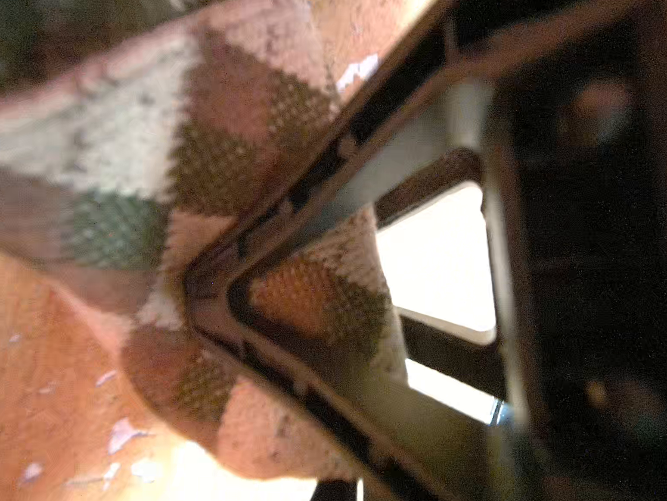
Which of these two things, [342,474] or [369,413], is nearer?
[369,413]

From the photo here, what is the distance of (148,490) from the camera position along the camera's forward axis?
0.327 ft

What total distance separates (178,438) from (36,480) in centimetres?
3.2

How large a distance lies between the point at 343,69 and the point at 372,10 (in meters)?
0.02

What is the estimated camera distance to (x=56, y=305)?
0.259 ft

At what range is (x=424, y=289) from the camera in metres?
0.14

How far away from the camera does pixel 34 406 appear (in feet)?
0.27

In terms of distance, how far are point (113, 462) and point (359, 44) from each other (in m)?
0.15

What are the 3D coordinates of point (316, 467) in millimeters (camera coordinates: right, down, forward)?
(-4, 55, 81)

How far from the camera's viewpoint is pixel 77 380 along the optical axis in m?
0.09

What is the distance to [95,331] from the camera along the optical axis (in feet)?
0.27

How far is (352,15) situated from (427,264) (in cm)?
10.0

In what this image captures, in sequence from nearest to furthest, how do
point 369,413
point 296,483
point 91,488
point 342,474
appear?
point 369,413
point 342,474
point 91,488
point 296,483

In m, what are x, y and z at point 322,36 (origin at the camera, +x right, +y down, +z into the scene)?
(-0.003, -0.065, 0.093)

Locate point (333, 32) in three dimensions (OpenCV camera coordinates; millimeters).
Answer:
(0, -68, 95)

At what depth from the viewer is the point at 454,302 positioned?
0.15m

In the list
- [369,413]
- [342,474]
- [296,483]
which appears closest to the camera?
[369,413]

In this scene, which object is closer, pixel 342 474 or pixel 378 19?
pixel 342 474

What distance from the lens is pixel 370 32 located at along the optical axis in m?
0.10

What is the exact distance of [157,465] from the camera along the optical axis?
100 millimetres

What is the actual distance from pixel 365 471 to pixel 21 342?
3.46 inches

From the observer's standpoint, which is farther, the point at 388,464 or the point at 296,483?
the point at 296,483

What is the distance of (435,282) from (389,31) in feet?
0.34
